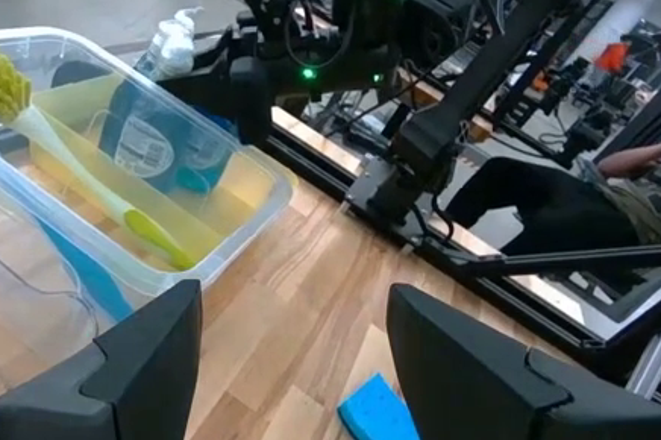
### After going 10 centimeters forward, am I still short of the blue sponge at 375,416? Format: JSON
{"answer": true}

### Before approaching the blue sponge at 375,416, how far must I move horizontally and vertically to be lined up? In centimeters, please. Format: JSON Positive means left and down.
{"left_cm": -8.9, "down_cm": 24.7}

